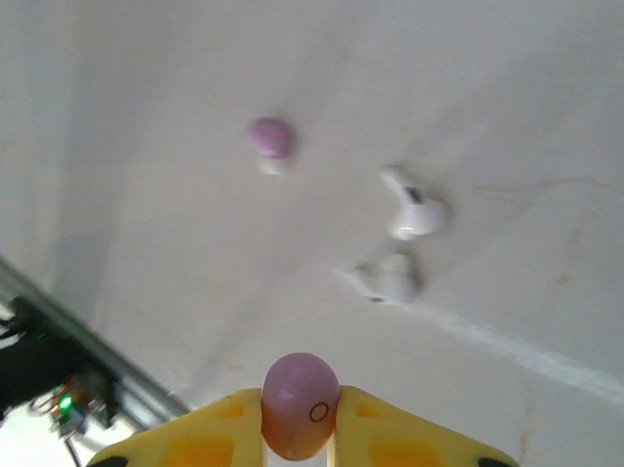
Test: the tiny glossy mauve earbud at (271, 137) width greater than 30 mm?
No
